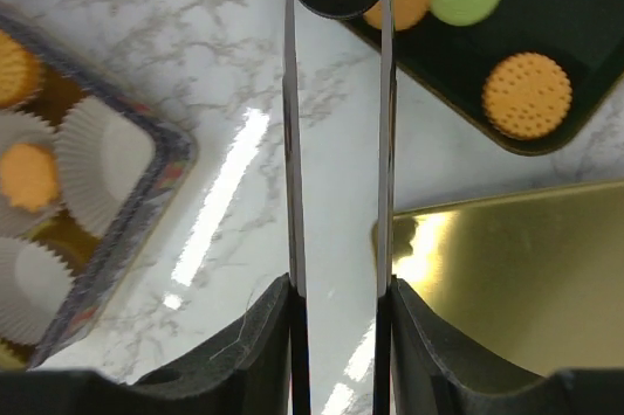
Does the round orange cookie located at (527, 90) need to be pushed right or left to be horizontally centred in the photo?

left

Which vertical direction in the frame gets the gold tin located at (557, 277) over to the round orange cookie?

up

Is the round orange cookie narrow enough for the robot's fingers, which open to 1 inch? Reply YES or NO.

NO.

